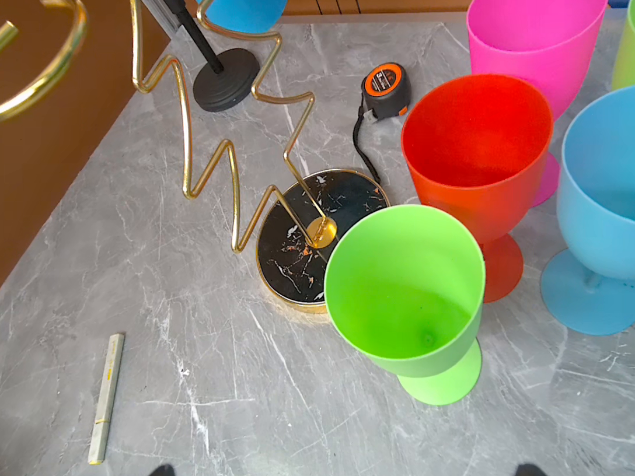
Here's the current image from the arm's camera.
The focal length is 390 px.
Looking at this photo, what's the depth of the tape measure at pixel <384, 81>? 18.2 inches
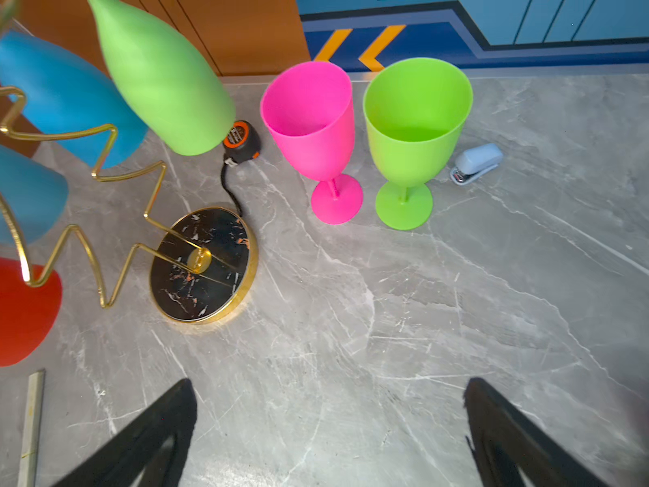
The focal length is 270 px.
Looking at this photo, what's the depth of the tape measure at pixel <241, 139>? 16.4 inches
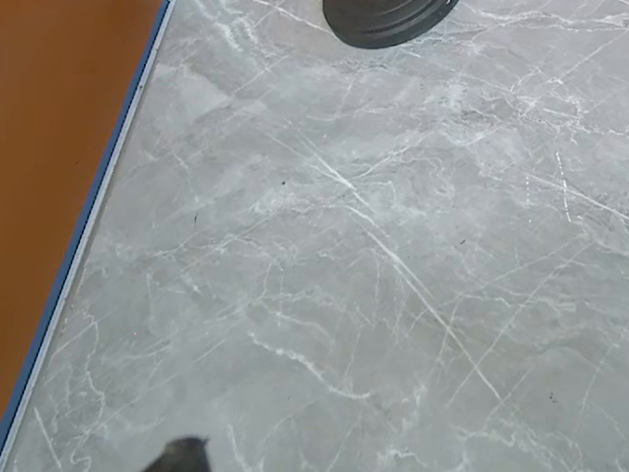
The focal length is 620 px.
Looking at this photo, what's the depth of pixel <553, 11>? 14.3 inches
